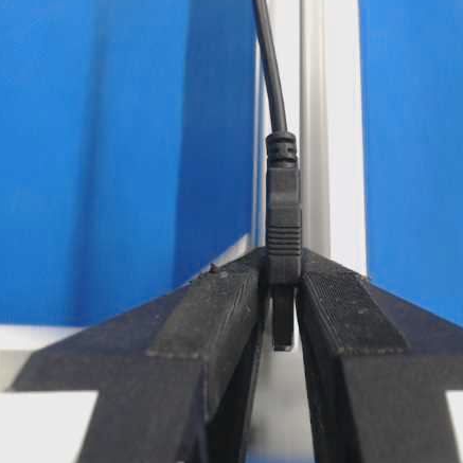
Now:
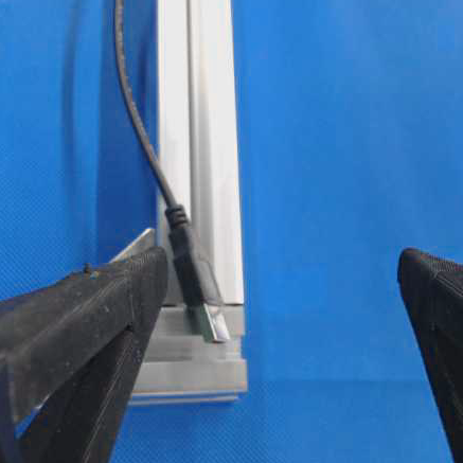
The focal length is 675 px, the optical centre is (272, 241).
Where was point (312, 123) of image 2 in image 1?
[443, 107]
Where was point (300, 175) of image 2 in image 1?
[428, 171]
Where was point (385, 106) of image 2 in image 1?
out of view
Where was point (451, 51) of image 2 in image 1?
out of view
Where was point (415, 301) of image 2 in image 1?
on the gripper
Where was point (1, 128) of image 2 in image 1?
[63, 96]
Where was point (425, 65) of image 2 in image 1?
out of view
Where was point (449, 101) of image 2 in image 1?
out of view
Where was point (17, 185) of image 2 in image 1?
[79, 168]
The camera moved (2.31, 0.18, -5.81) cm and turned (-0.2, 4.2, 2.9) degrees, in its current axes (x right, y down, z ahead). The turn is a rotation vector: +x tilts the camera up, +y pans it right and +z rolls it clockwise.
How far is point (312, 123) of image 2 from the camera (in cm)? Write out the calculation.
In image 1: (443, 107)
Lens distortion: small
Corrected for the turn = (443, 107) rotated by (0.2, -4.2, -2.9) degrees = (384, 99)
Disparity in x = 384 - 312 = 72 px
Pixels from centre = 384 - 272 = 112 px
Depth = (focal length * move right - pixels from centre * move ahead) / disparity = (675 * 2.31 - 112 * (-5.81)) / 72 = (1559.25 - (-650.72)) / 72 = 2209.97 / 72 = 30.7 cm
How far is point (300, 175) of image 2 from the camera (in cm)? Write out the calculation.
In image 1: (428, 171)
Lens distortion: small
Corrected for the turn = (428, 171) rotated by (0.2, -4.2, -2.9) degrees = (373, 163)
Disparity in x = 373 - 300 = 73 px
Pixels from centre = 373 - 272 = 101 px
Depth = (focal length * move right - pixels from centre * move ahead) / disparity = (675 * 2.31 - 101 * (-5.81)) / 73 = (1559.25 - (-586.81)) / 73 = 2146.06 / 73 = 29.4 cm
